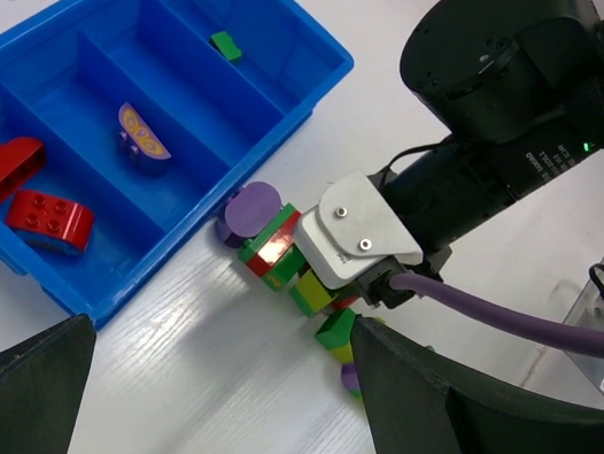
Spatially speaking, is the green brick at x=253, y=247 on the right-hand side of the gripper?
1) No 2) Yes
2
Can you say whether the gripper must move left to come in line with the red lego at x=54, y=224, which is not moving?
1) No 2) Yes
2
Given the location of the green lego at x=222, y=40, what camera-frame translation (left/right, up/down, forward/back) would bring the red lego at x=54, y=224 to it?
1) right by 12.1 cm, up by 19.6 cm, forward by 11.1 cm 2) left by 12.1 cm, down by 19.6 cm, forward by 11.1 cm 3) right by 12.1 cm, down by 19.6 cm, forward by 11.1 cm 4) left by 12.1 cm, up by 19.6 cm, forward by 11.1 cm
1
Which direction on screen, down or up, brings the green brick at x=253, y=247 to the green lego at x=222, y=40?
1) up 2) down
1
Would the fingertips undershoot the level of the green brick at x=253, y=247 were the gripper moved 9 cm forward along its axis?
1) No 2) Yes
2
